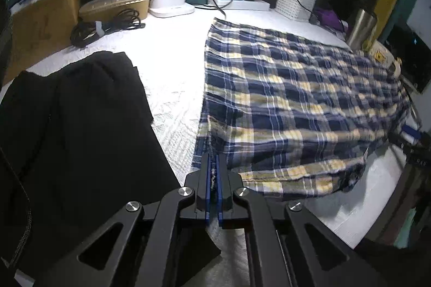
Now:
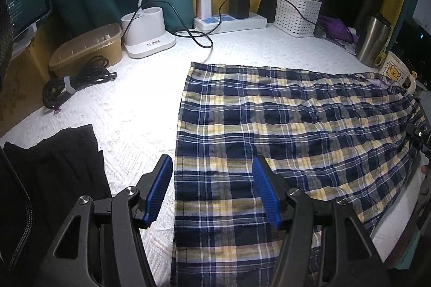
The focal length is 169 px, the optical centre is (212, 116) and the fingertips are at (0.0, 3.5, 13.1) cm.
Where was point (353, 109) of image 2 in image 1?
[340, 68]
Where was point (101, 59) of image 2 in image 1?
[132, 11]
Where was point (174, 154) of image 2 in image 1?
[205, 82]
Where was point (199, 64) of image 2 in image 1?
[220, 20]
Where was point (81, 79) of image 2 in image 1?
[110, 26]
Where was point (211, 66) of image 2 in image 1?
[228, 22]
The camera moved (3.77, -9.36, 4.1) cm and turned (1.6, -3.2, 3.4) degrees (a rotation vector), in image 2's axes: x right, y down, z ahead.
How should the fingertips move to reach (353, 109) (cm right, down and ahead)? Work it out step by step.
Same point in image 1: (340, 68)
Lens distortion: too large to triangulate
Depth ≈ 19.6 cm
Right of the camera ≈ 22.1 cm
Down from the camera ≈ -1.1 cm
From the fingertips = (right, down, depth) − fingertips = (22.1, -1.1, 19.6) − (0.0, 3.5, 13.1) = (22.1, -4.6, 6.5) cm
If I closed now, would that point be between the fingertips? no
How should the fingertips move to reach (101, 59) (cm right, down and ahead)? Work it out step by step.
Same point in image 1: (132, 11)
Lens distortion: significant, but it mostly cancels in the depth
With the camera's turn undone = (132, 11) rotated by (-1.6, 3.2, -3.4) degrees = (139, 24)
Parallax in x = 139 − 101 = 38 px
Pixels from centre = 139 − 212 = -73 px
Depth = (focal length × move right − pixels from centre × move ahead) ÷ parallax = (169 × 3.77 − (-73) × 4.1) ÷ 38 = (637.13 − (-299.3)) ÷ 38 = 936.43 ÷ 38 = 24.6 cm
Right of the camera ≈ -20.3 cm
Down from the camera ≈ -10.5 cm
From the fingertips = (right, down, depth) − fingertips = (-20.3, -10.5, 24.6) − (0.0, 3.5, 13.1) = (-20.3, -14.0, 11.5) cm
If I closed now, would that point be between the fingertips? no
